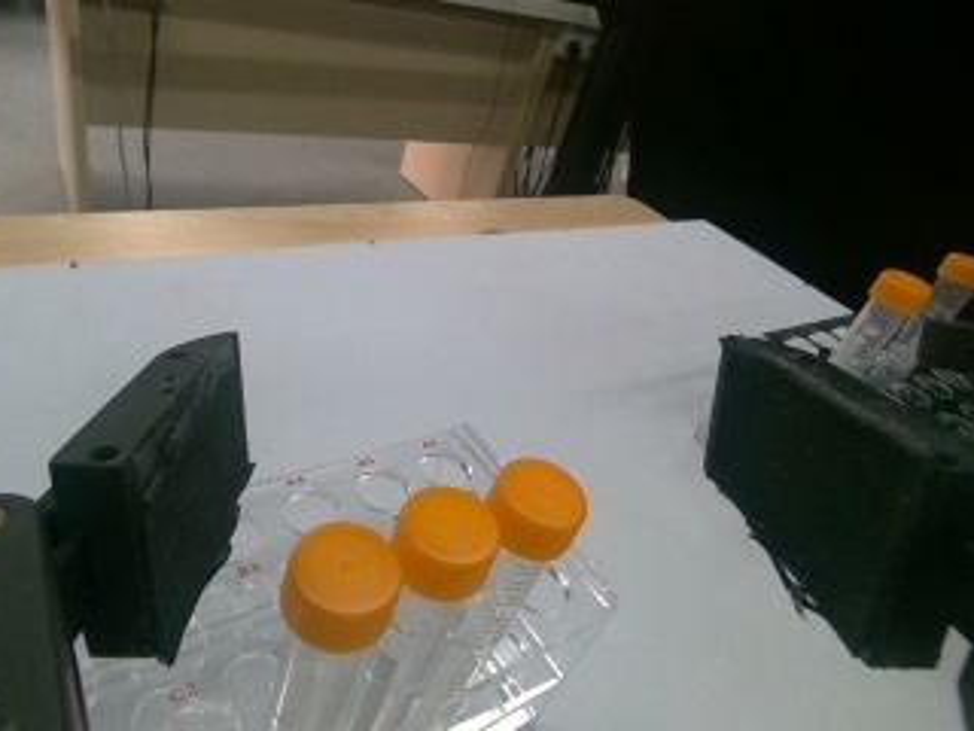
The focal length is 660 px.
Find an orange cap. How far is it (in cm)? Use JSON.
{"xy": [342, 586], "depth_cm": 11.4}
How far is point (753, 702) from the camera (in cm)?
25.3
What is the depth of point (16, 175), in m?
1.893
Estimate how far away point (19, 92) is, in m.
2.389
